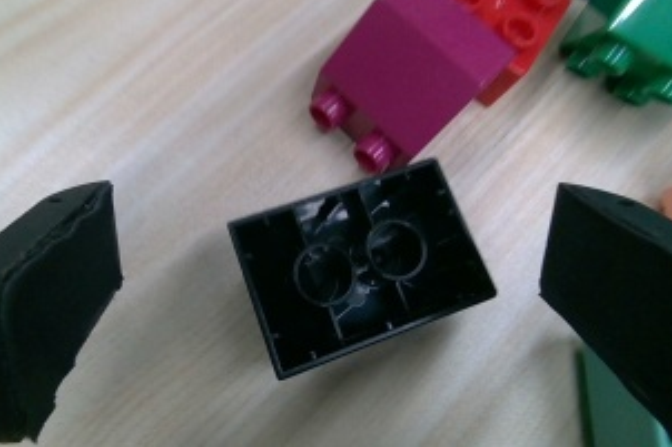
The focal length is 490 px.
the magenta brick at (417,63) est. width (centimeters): 4
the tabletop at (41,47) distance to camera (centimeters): 13
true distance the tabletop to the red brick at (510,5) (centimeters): 13
